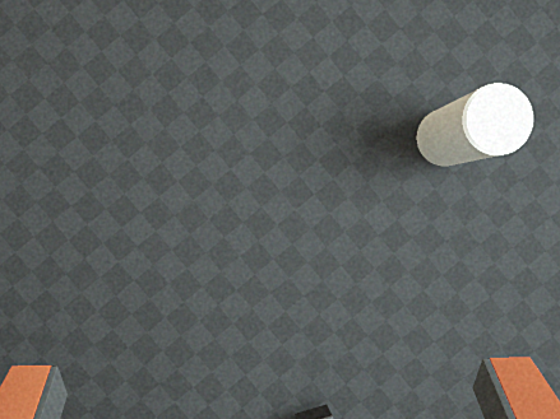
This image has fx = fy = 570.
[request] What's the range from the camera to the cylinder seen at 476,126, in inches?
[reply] 10 inches
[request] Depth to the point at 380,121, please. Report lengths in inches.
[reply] 13 inches
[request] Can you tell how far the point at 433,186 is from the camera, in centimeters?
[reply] 32 centimeters
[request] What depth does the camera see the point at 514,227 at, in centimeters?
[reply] 33 centimeters
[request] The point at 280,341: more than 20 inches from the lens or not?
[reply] No
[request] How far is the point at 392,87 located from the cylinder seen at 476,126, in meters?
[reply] 0.07 meters
